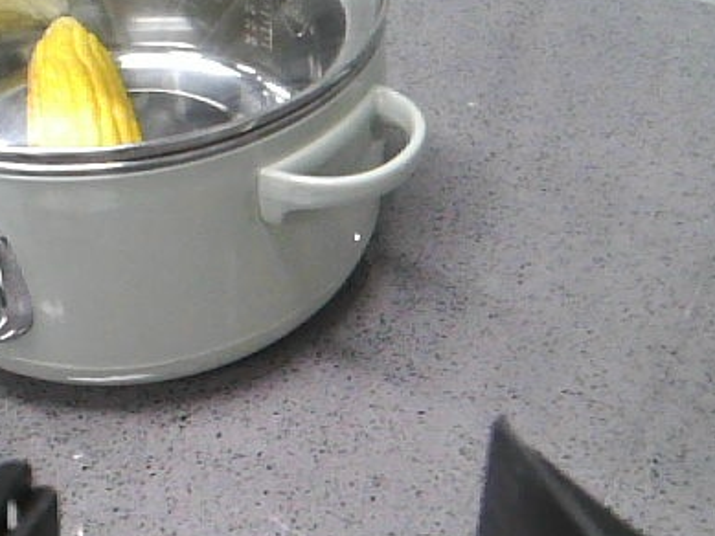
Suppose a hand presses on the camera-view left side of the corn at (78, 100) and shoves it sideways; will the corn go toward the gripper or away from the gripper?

toward the gripper

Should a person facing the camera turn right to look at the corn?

yes

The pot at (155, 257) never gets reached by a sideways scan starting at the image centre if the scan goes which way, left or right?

right

